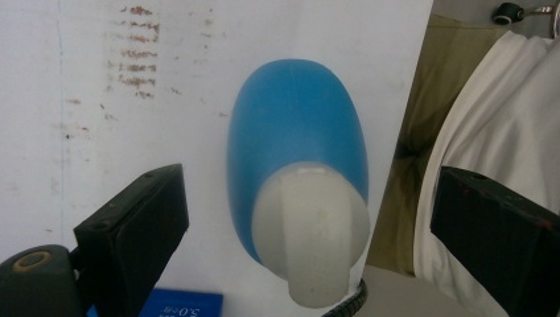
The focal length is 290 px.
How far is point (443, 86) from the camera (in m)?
0.37
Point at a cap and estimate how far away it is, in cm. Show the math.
Pixel: (311, 231)
Opposite edges: (268, 178), (349, 274)
Size in pixels = √((349 − 268)² + (274 − 178)²) = 126 px
Actual size ≈ 3.4 cm
Depth = focal length × actual size / size in pixels = 290 × 3.4 / 126 = 7.8 cm
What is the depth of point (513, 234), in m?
0.07
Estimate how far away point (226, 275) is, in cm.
29.8
